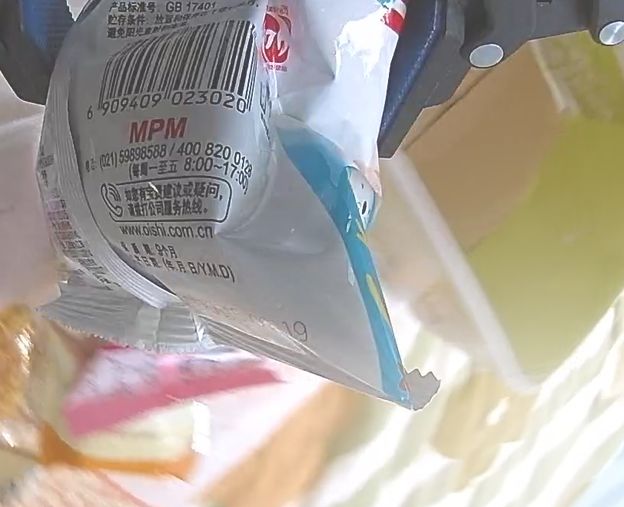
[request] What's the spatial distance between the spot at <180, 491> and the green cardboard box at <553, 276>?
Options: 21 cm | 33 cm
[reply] 33 cm
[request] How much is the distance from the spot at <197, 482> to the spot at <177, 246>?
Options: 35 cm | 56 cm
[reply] 35 cm
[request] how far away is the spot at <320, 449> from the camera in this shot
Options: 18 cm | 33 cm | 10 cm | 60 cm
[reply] 60 cm
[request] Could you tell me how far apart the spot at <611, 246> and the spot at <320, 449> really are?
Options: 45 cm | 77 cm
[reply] 45 cm
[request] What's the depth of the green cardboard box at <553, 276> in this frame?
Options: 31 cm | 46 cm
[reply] 31 cm
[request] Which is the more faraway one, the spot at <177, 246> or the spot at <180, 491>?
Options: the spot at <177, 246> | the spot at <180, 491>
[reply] the spot at <180, 491>
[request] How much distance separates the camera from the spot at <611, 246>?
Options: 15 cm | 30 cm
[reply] 30 cm
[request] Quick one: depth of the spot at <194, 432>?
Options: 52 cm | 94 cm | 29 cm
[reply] 29 cm
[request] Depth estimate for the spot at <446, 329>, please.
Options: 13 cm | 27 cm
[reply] 27 cm
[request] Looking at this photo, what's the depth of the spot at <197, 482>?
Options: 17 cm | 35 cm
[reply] 35 cm
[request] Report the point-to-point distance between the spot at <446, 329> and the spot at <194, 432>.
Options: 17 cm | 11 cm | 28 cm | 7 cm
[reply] 17 cm
